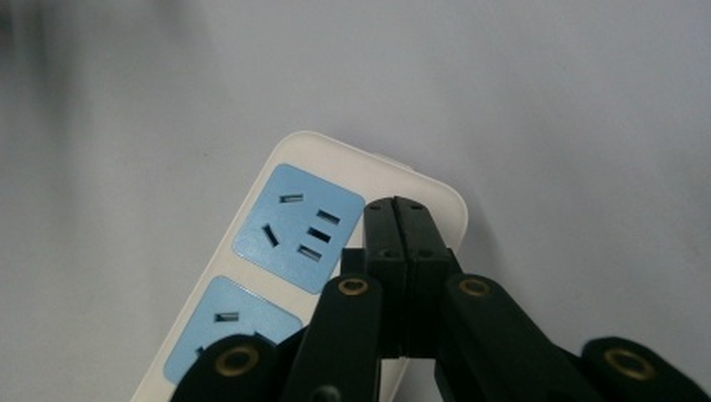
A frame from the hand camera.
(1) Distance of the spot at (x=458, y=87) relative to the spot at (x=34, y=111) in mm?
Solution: 212 millimetres.
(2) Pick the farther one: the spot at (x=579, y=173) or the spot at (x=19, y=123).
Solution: The spot at (x=19, y=123).
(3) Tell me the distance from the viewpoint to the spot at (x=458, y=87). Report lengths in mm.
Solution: 156 millimetres.
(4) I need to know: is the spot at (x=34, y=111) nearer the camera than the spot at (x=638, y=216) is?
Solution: No.
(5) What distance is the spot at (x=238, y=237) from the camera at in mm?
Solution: 119 millimetres.
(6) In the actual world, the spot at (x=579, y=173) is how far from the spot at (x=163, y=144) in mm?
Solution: 178 millimetres.
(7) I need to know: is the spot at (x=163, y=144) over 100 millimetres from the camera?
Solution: Yes.
